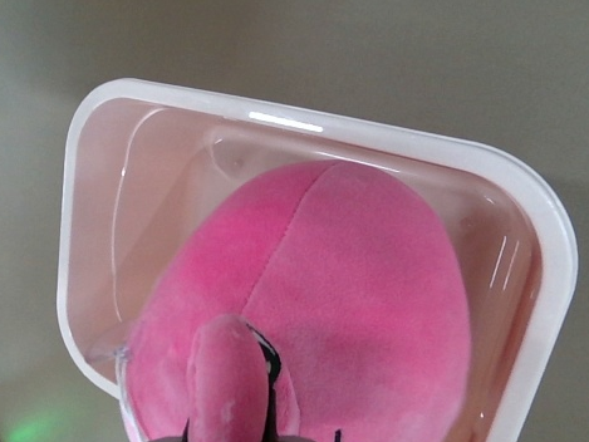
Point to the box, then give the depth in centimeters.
(88, 222), 37.6 cm

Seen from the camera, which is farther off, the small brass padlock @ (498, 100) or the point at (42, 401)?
I don't see the small brass padlock anywhere in the frame.

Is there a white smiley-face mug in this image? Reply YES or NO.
NO.

